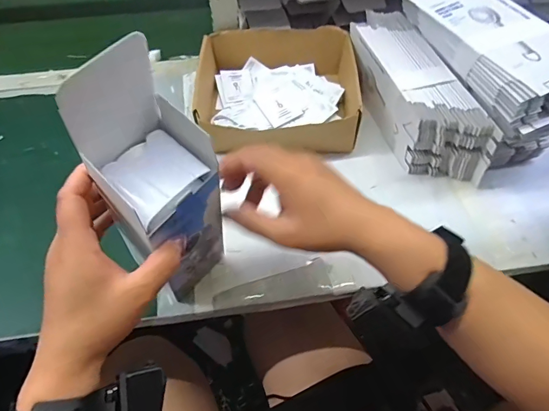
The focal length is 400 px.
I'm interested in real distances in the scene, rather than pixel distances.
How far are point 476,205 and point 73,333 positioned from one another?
1.489 feet

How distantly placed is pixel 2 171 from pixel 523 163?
68.8cm

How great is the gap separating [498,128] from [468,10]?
15.4 centimetres

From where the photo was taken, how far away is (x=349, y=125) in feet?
1.662

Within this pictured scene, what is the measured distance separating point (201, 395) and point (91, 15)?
2.325ft

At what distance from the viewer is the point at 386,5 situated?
0.605 meters

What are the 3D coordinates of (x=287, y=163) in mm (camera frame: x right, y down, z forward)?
(9, -31, 294)

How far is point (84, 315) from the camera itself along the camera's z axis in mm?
261

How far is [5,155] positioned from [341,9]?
532mm

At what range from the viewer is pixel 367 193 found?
0.511 meters

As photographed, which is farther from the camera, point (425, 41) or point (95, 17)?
point (95, 17)

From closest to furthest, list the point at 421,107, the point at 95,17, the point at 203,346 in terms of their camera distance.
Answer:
the point at 421,107, the point at 95,17, the point at 203,346

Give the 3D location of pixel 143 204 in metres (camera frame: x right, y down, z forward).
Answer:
(-0.089, -0.001, 0.275)

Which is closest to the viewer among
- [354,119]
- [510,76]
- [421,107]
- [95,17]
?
[510,76]

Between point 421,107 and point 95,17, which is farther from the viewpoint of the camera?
point 95,17

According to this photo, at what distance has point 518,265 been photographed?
453 mm

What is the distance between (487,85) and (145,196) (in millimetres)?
375

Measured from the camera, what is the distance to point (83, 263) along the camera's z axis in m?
0.265

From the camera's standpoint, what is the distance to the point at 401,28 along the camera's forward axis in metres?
0.544

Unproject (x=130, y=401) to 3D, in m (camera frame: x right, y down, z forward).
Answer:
(-0.097, 0.132, 0.272)

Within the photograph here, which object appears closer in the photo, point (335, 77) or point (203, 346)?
point (335, 77)

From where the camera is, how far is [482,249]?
466 millimetres

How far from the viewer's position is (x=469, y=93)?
18.43 inches
